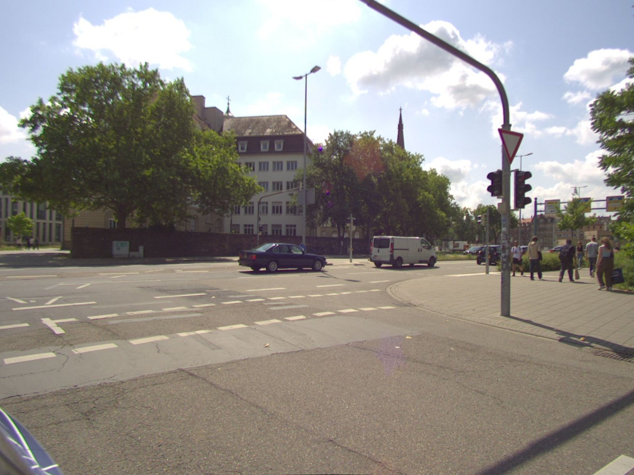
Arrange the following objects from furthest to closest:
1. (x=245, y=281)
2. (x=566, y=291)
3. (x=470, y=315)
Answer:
(x=245, y=281)
(x=566, y=291)
(x=470, y=315)

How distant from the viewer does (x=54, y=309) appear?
360 inches

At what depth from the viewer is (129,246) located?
33.6m

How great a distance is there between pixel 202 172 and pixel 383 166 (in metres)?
32.1

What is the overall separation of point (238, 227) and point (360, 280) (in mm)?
45915

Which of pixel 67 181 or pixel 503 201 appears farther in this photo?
pixel 67 181

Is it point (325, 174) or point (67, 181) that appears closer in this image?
point (67, 181)

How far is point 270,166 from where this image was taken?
2453 inches

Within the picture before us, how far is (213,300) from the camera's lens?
11.2 m

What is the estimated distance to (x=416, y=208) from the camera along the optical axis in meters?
60.5

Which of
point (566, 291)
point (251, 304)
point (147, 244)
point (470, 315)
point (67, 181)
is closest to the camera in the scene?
point (470, 315)

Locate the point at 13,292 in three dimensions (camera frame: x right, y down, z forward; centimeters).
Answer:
(-891, 157, 1195)

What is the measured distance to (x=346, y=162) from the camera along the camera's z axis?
52.9m

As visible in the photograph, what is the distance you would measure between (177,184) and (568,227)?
29694 mm

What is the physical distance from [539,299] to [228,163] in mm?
27625

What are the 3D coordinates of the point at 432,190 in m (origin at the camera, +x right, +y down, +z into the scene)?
(20.37, -8.00, 68.66)

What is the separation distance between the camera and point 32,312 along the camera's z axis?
8.64m

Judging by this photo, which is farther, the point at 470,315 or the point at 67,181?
the point at 67,181

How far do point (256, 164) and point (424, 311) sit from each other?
55541mm

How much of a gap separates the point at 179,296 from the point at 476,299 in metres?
9.07

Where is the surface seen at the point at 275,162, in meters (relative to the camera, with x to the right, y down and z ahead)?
(-6.43, -11.39, 62.17)

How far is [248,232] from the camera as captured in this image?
207 feet

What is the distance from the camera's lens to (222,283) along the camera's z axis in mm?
16295
